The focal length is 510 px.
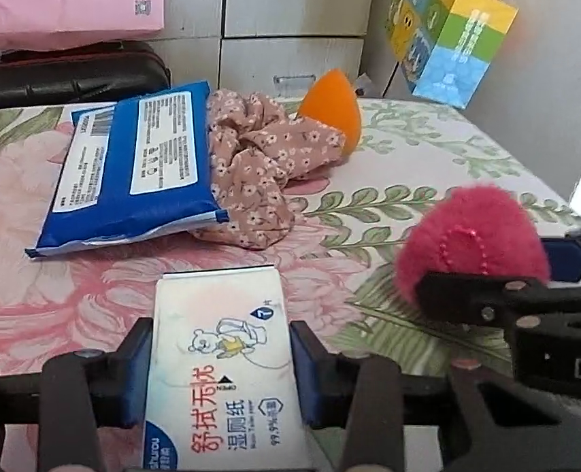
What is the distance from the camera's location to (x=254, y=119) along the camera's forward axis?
0.906ft

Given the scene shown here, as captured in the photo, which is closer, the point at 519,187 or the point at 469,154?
the point at 519,187

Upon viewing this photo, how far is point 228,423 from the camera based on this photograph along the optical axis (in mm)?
122

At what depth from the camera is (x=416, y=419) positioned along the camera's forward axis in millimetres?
98

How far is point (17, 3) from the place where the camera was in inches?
25.25

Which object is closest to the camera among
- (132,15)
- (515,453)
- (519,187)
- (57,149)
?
(515,453)

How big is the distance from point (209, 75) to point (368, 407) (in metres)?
1.008

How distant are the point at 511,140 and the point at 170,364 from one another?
732 millimetres

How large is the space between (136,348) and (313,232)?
140 millimetres

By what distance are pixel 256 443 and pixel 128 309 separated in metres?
0.092

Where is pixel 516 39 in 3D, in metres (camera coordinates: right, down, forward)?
(0.355, -0.290, 0.681)

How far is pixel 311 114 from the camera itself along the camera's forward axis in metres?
0.285

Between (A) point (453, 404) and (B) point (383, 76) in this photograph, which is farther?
(B) point (383, 76)

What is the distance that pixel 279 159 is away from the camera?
259 millimetres

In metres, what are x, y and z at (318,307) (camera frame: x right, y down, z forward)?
(0.012, 0.029, 0.208)

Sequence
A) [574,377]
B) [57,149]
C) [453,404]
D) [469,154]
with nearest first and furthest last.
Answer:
[453,404]
[574,377]
[57,149]
[469,154]

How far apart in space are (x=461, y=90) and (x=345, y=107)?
54.6cm

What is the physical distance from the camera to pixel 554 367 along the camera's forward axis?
0.388 ft

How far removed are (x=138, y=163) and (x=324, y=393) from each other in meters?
0.157

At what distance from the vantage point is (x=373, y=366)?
0.351 feet

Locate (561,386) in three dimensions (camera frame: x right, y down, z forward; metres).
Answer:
(0.073, 0.040, 0.116)

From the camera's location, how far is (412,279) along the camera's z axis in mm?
200

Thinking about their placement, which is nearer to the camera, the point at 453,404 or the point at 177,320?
the point at 453,404
